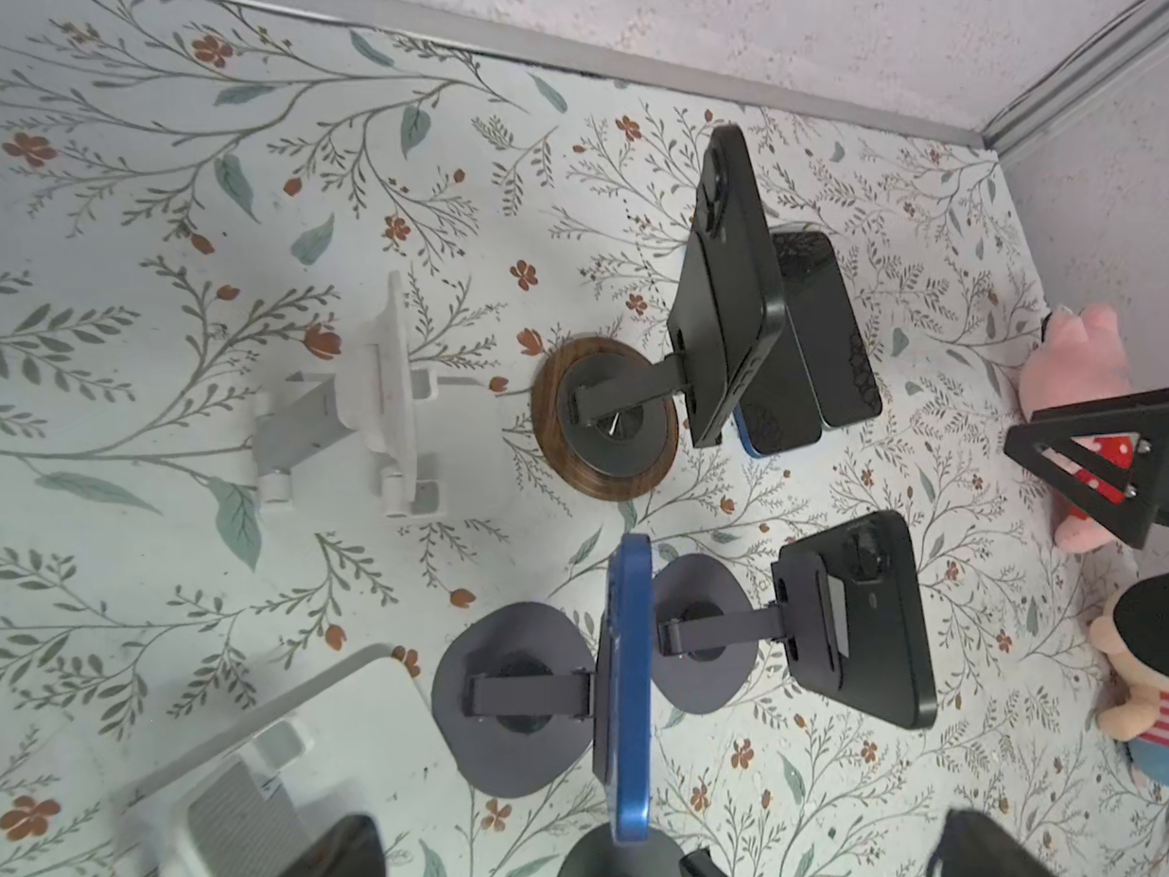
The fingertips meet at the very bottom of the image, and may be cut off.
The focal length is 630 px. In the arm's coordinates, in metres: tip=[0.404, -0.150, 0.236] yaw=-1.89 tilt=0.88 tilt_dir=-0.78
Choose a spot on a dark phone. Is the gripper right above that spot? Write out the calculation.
Dark phone: pixel (867, 549)
Where the gripper would land: (421, 751)
Error right in the picture ≈ 0.121 m
Error up in the picture ≈ 0.068 m
Picture right, in the arm's axes = (cos(yaw), sin(yaw)) = (cos(-1.89), sin(-1.89)) = (-0.314, -0.949)
Picture up, in the arm's axes = (-sin(yaw), cos(yaw)) = (0.949, -0.314)
Move = error right × picture right + error up × picture up = 0.121 × (-0.314, -0.949) + 0.068 × (0.949, -0.314) = (0.027, -0.136) m
New position = tip + move = (0.404, -0.150) + (0.027, -0.136) = (0.431, -0.286) m
Distance to move = √(0.027² + (-0.136)²) = 0.139 m
Lined up (within 0.02 m)? 0.139 ≥ 0.02, so no
